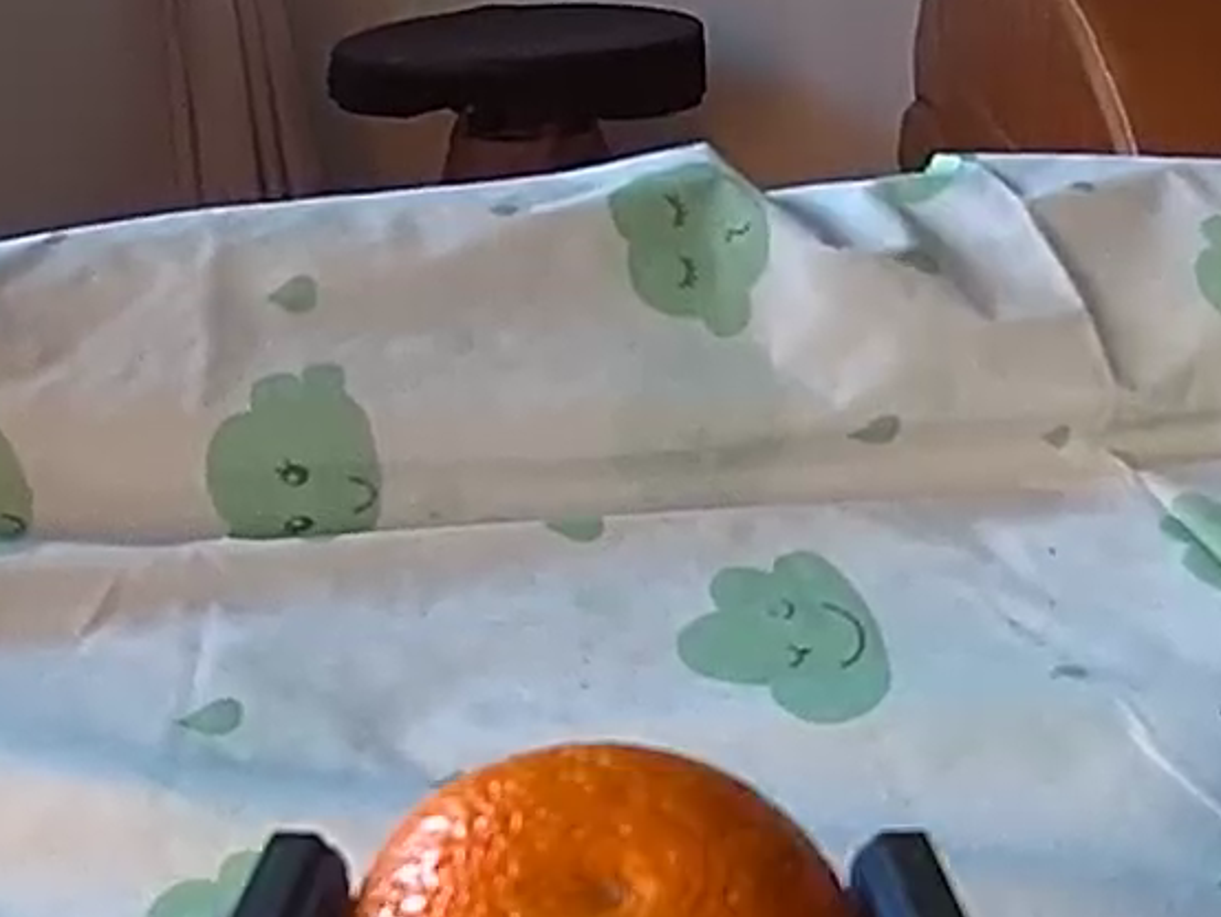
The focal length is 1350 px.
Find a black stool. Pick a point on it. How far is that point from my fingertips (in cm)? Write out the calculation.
Where the fingertips would meet: pixel (591, 876), depth: about 13.1 cm
Black stool: pixel (527, 87), depth: about 191.7 cm
Ahead = object depth - fingertip depth = 191.7 - 13.1 = 178.6 cm
Right of the fingertips: about -9.8 cm
Down from the fingertips: about -68.1 cm
Total distance = sqrt(ahead^2 + right^2 + down^2) = sqrt(178.6^2 + (-9.8)^2 + (-68.1)^2) = 191.4 cm
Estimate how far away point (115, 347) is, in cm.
34.1
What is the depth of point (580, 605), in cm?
30.4
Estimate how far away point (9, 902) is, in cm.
22.1
